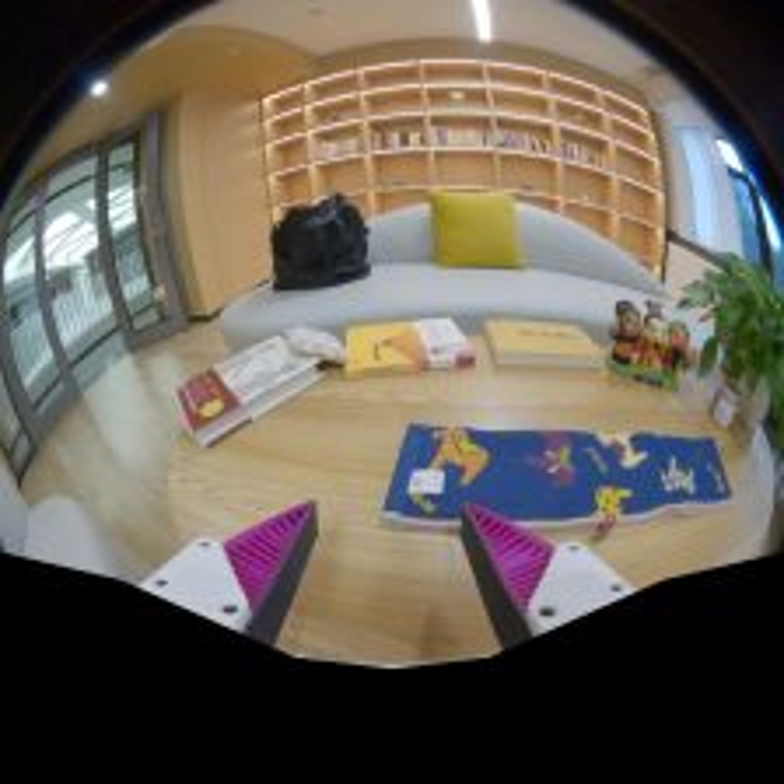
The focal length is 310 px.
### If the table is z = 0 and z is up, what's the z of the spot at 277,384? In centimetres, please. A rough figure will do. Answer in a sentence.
Its height is 3 centimetres.

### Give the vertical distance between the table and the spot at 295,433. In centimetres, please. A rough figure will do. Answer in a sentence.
Its height is 0 centimetres.

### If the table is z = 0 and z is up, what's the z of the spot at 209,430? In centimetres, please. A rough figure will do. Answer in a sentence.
It's 2 centimetres up.

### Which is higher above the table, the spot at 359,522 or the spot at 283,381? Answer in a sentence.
It's the spot at 283,381.

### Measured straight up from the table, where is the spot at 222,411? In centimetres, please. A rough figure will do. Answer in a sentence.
It's 4 centimetres up.

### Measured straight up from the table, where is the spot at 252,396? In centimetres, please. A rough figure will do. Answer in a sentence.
Its height is 3 centimetres.

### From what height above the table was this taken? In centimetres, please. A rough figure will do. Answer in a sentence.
It's 25 centimetres up.

